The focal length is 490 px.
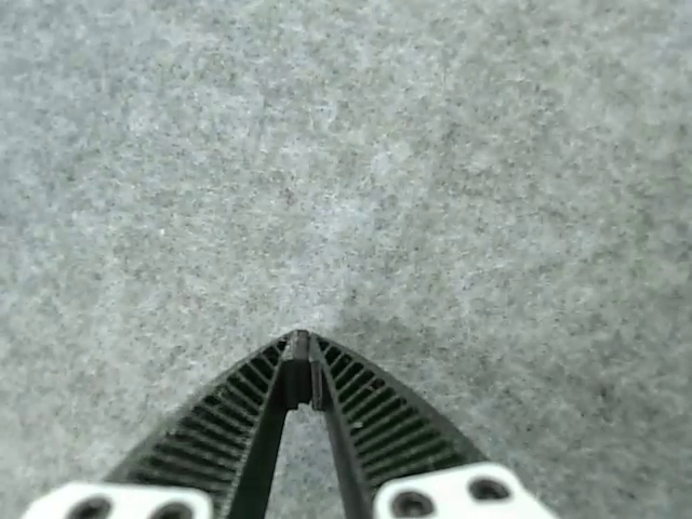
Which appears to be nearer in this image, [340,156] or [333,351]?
[333,351]

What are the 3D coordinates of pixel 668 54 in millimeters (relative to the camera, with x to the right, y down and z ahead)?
(86, -52, 127)

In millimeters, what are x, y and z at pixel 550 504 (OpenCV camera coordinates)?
(54, 62, 124)

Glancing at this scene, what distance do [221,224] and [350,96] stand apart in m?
0.05

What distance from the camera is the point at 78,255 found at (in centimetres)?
15.1

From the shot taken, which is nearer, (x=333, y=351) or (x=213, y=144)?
(x=333, y=351)

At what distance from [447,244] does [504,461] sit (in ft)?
0.19

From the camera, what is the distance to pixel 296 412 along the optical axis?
135 mm

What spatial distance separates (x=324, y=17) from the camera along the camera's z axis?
14.4 centimetres

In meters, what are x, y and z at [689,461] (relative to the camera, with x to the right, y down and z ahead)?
(0.087, 0.050, 0.120)

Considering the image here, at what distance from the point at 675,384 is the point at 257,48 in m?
0.14

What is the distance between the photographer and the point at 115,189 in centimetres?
15.1

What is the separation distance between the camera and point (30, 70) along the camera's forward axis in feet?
0.53

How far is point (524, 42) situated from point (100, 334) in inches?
5.77

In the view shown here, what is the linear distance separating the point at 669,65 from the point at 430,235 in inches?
2.95

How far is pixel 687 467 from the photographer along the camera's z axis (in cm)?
12.0

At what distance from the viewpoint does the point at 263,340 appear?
139mm

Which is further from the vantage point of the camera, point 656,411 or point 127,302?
point 127,302

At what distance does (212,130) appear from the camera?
0.482 ft

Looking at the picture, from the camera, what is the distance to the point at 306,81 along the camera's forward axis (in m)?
0.14

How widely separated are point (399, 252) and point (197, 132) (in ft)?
0.23
